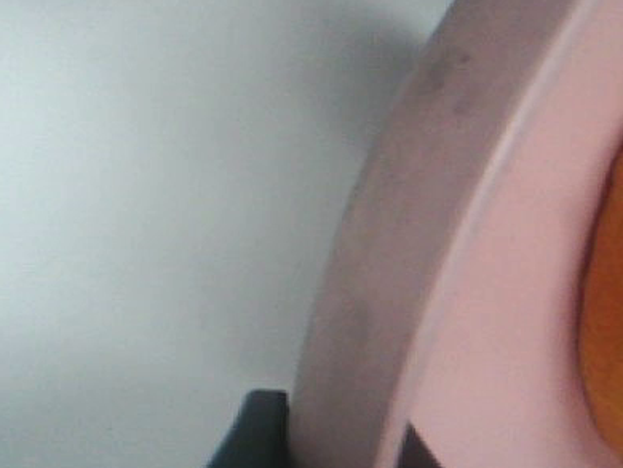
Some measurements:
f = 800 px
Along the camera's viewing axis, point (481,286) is 12.7cm out.
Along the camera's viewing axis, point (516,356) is 13.6cm out.
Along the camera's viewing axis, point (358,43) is 24.3cm out.
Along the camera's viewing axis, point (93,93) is 19.1cm out.
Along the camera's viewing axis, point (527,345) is 13.8cm out.
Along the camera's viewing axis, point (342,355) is 8.4cm out.
